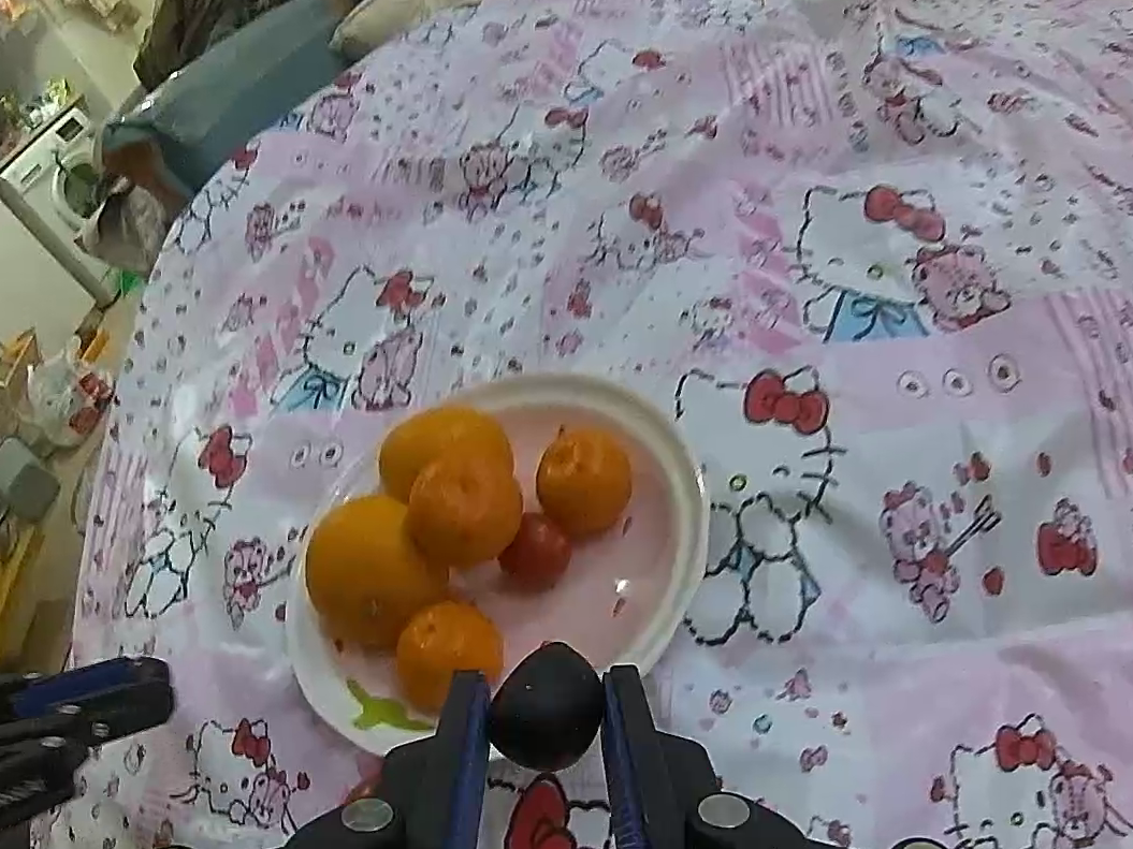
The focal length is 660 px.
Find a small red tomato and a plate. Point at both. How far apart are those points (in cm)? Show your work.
Small red tomato: at (538, 551), depth ≈ 27.3 cm
Plate: at (627, 585), depth ≈ 26.8 cm
Gap in the image plane ≈ 3.9 cm
Depth gap = 27.3 − 26.8 = 0.5 cm
Straight-line distance = √(gap in the image plane² + depth gap²) = √(3.9² + 0.5²) = 3.9 cm
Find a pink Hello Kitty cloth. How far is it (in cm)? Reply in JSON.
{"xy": [1028, 348], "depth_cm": 22.8}
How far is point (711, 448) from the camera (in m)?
0.281
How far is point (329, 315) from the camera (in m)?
0.433
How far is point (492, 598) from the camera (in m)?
0.287
